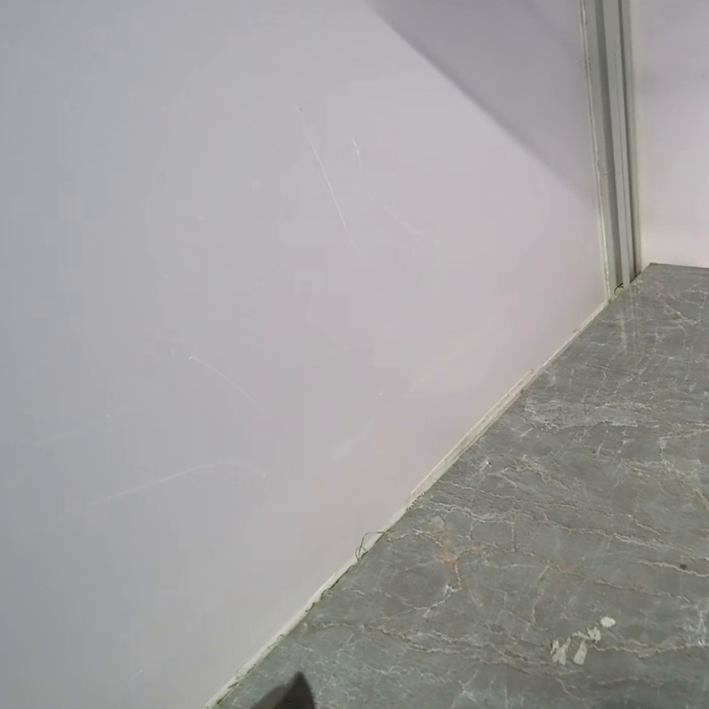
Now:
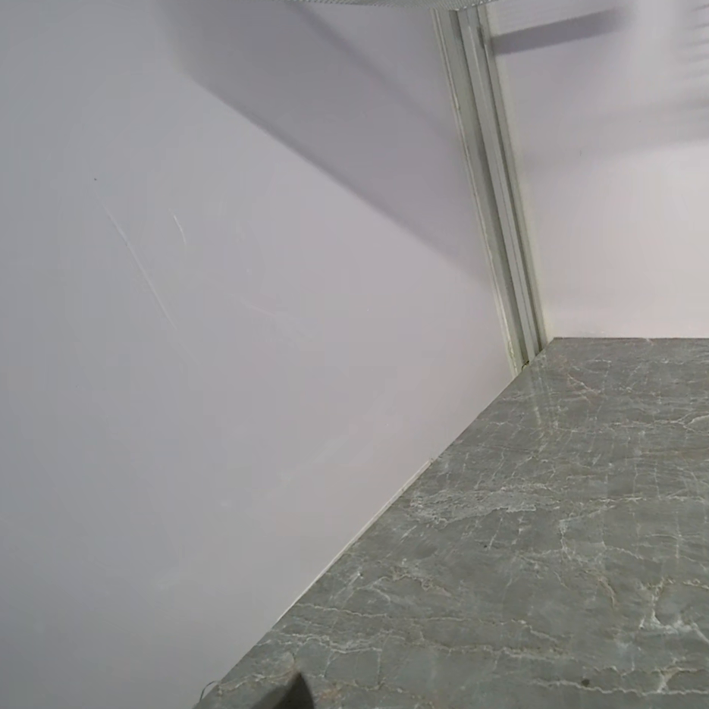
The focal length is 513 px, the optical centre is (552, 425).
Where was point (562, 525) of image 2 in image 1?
[661, 441]
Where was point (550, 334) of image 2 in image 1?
[646, 259]
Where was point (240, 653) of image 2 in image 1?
[388, 513]
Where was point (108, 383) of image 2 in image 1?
[309, 287]
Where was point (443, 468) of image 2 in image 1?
[551, 380]
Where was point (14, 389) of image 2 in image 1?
[251, 289]
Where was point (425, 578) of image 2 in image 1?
[543, 472]
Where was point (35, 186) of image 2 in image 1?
[264, 117]
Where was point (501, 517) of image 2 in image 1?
[607, 429]
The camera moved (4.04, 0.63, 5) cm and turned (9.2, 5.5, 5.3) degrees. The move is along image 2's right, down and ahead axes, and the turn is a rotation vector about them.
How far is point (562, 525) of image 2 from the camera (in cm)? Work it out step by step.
Match in image 1: (661, 441)
Lens distortion: small
Corrected for the turn = (661, 441) rotated by (-9.2, -5.5, -5.3) degrees = (617, 516)
Parallax in x = 617 - 562 = 55 px
Pixels from centre = 617 - 552 = 65 px
Depth = (focal length · move right - pixels from centre · move ahead) / parallax = (513 · 4.04 - 65 · 5) / 55 = (2072.52 - 325) / 55 = 1747.52 / 55 = 31.8 cm
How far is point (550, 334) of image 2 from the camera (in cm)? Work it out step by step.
Match in image 1: (646, 259)
Lens distortion: small, but non-square pixels can throw off triangulation
Estimated depth ≈ 58.9 cm
